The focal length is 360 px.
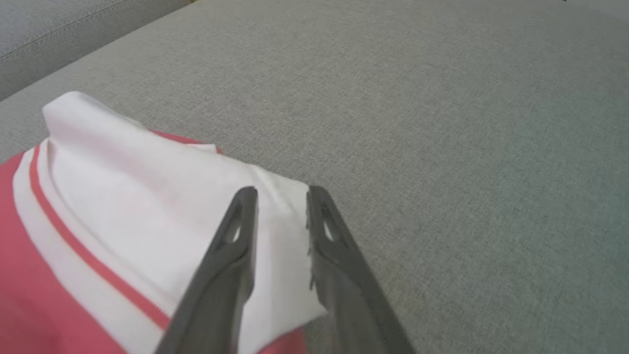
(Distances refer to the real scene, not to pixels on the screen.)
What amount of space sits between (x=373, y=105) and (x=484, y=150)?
0.081 m

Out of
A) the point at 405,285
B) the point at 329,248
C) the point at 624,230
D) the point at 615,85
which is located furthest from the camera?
the point at 615,85

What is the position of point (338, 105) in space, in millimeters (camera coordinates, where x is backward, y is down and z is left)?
(-265, -53, -17)

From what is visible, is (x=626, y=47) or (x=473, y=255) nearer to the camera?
(x=473, y=255)

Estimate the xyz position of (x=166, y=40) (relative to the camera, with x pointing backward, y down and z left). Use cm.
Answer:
(-33.6, -13.6, 14.6)

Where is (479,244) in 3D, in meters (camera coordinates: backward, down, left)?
(-0.202, 0.036, -0.089)

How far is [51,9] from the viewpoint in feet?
1.497

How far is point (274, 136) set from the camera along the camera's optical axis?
23.9 centimetres

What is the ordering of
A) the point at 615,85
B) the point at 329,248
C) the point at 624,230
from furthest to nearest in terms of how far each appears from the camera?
the point at 615,85, the point at 624,230, the point at 329,248

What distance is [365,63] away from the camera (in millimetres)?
307

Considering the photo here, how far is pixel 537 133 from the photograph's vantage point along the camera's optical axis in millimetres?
267

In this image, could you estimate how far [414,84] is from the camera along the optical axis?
0.953ft

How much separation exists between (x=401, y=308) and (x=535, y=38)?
0.324m

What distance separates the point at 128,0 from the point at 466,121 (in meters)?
0.521

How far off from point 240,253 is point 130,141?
8.6 centimetres

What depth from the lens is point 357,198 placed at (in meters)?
0.211

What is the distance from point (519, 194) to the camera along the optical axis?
0.229 meters

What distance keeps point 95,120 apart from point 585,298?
0.249 meters

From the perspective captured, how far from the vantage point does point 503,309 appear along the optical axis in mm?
181

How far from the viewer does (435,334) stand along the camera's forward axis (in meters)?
0.168

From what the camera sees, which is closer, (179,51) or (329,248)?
(329,248)

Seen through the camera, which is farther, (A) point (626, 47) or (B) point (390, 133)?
(A) point (626, 47)

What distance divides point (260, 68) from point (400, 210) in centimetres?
17.0
